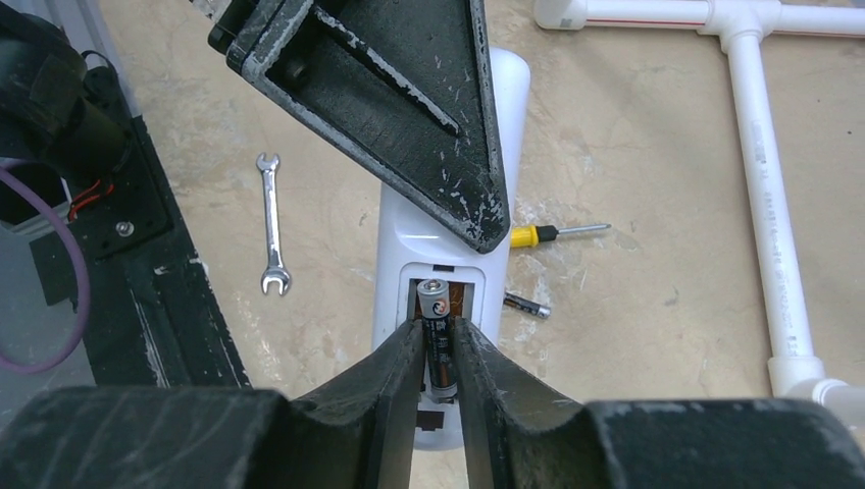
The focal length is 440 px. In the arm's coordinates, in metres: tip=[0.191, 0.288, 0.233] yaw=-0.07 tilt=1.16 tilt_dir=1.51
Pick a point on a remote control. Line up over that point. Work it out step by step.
Remote control: pixel (398, 255)
Going straight down, the gripper lands at: (435, 328)
Error right in the image: about -0.010 m
Error up in the image: about 0.020 m
Image right, in the arm's axes = (cos(yaw), sin(yaw)) = (cos(-0.07), sin(-0.07)) = (0.998, -0.070)
Image up, in the arm's axes = (-sin(yaw), cos(yaw)) = (0.070, 0.998)
Move = error right * image right + error up * image up = -0.010 * (0.998, -0.070) + 0.020 * (0.070, 0.998) = (-0.009, 0.021) m
Target = tip + move = (0.191, 0.288) + (-0.009, 0.021) = (0.182, 0.309) m
Length of the move = sqrt((-0.009)^2 + 0.021^2) = 0.023 m
Lined up before the move (within 0.02 m)? 0.023 >= 0.02, so no
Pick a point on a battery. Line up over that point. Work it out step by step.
Battery: pixel (440, 357)
Going straight down, the gripper lands at: (435, 328)
Error right in the image: about 0.002 m
Error up in the image: about -0.010 m
Image right, in the arm's axes = (cos(yaw), sin(yaw)) = (cos(-0.07), sin(-0.07)) = (0.998, -0.070)
Image up, in the arm's axes = (-sin(yaw), cos(yaw)) = (0.070, 0.998)
Move = error right * image right + error up * image up = 0.002 * (0.998, -0.070) + (-0.010) * (0.070, 0.998) = (0.001, -0.010) m
Target = tip + move = (0.191, 0.288) + (0.001, -0.010) = (0.192, 0.278) m
Length of the move = sqrt(0.001^2 + (-0.010)^2) = 0.010 m
Lined up before the move (within 0.02 m)? 0.010 < 0.02, so yes
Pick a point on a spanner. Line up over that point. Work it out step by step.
Spanner: pixel (271, 224)
Going straight down, the gripper lands at: (435, 328)
Error right in the image: about -0.149 m
Error up in the image: about 0.126 m
Image right, in the arm's axes = (cos(yaw), sin(yaw)) = (cos(-0.07), sin(-0.07)) = (0.998, -0.070)
Image up, in the arm's axes = (-sin(yaw), cos(yaw)) = (0.070, 0.998)
Move = error right * image right + error up * image up = -0.149 * (0.998, -0.070) + 0.126 * (0.070, 0.998) = (-0.140, 0.136) m
Target = tip + move = (0.191, 0.288) + (-0.140, 0.136) = (0.051, 0.424) m
Length of the move = sqrt((-0.140)^2 + 0.136^2) = 0.195 m
Lined up before the move (within 0.02 m)? 0.195 >= 0.02, so no
